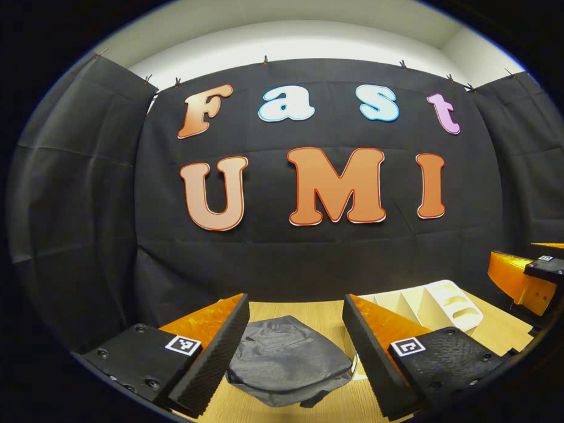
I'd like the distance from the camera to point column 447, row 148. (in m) 0.589 m
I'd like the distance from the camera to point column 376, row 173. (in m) 0.658 m
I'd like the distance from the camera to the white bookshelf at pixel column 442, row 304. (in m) 0.361 m
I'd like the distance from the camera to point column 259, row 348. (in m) 0.438 m
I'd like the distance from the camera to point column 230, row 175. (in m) 0.720 m
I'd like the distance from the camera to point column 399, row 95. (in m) 0.591 m
